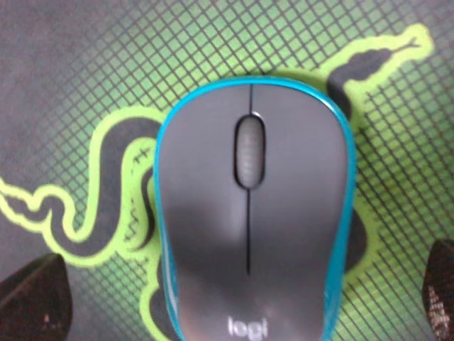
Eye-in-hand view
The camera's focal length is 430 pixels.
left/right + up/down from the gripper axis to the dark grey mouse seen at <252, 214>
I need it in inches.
0.1 in to the right and 0.8 in up to line up with the dark grey mouse seen at <252, 214>.
